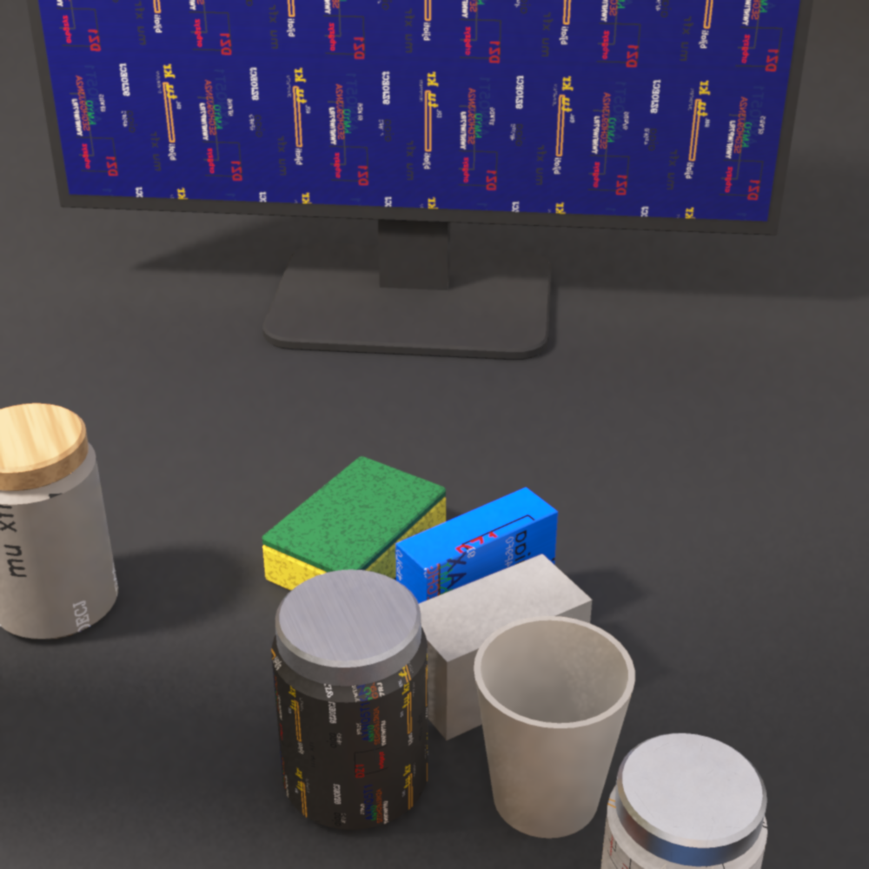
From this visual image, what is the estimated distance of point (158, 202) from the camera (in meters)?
1.052

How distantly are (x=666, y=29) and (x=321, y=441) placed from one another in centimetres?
37.6

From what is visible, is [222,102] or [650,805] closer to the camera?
[650,805]

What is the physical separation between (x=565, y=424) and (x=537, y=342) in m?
0.099

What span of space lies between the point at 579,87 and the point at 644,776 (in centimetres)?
58.0

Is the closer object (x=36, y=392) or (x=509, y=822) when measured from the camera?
(x=509, y=822)

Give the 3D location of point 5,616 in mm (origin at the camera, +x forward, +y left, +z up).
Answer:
(742, 237, -101)

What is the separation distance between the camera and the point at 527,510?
73.8 centimetres

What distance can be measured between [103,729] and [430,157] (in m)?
0.507

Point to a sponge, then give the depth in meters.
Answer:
[352,524], 0.786 meters

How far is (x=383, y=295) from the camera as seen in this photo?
1.075 m

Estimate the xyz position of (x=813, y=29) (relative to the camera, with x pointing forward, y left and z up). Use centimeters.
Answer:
(169.7, -47.9, 51.2)

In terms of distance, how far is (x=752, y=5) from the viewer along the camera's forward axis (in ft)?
3.041

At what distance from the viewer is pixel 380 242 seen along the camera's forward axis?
41.88 inches

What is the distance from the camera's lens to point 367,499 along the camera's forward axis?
0.807 m

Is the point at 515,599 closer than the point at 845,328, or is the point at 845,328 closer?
the point at 515,599

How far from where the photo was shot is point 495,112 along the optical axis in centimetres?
98.6

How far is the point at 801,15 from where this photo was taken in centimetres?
92.8
